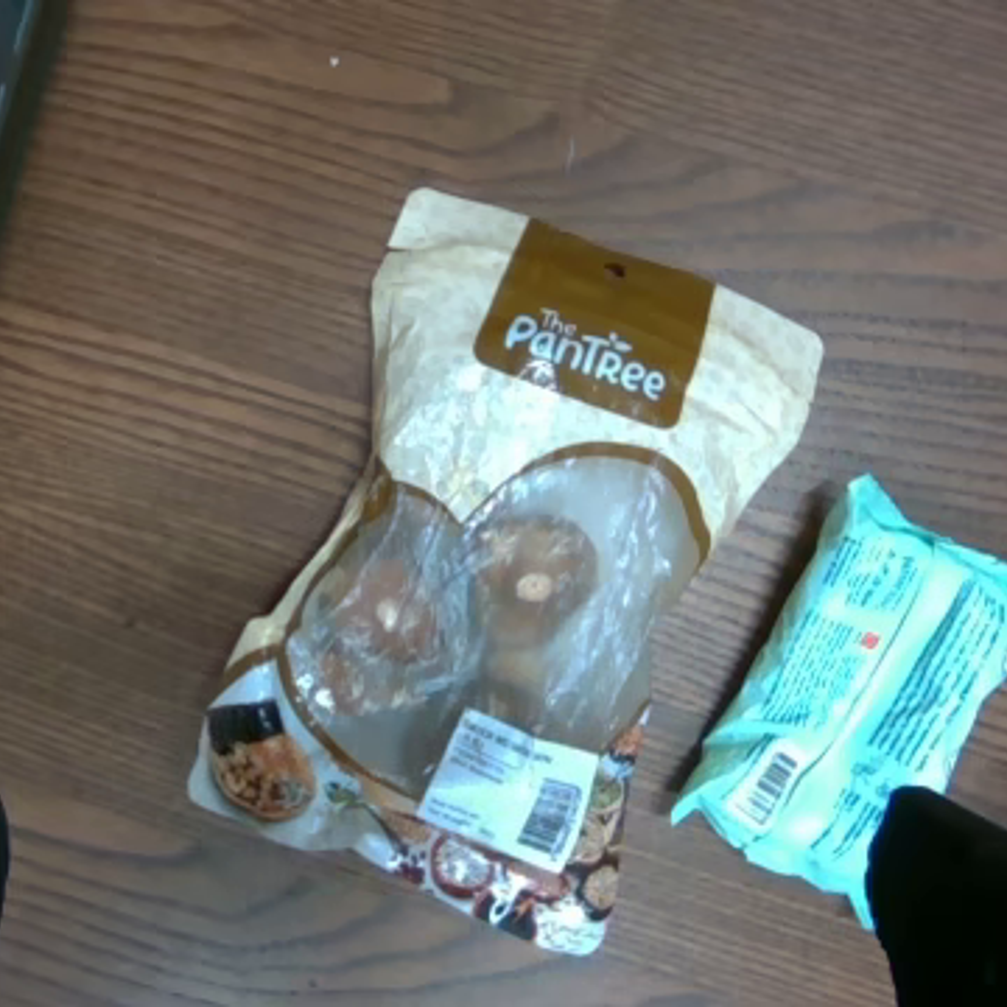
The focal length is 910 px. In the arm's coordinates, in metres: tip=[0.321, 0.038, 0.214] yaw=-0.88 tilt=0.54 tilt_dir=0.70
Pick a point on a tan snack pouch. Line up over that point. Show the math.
Tan snack pouch: pixel (420, 728)
Where the gripper would land: (425, 664)
Offset right in the picture ≈ -0.001 m
Offset up in the picture ≈ -0.020 m
Picture right, in the arm's axes = (cos(yaw), sin(yaw)) = (cos(-0.88), sin(-0.88)) = (0.637, -0.771)
Picture up, in the arm's axes = (-sin(yaw), cos(yaw)) = (0.771, 0.637)
Move = offset right * picture right + offset up * picture up = -0.001 * (0.637, -0.771) + (-0.020) * (0.771, 0.637) = (-0.016, -0.012) m
Goal = tip + move = (0.321, 0.038) + (-0.016, -0.012) = (0.305, 0.026) m
Length of the move = sqrt((-0.016)^2 + (-0.012)^2) = 0.02000 m
Lined up already (within 0.02 m)? 0.02000 >= 0.02, so no
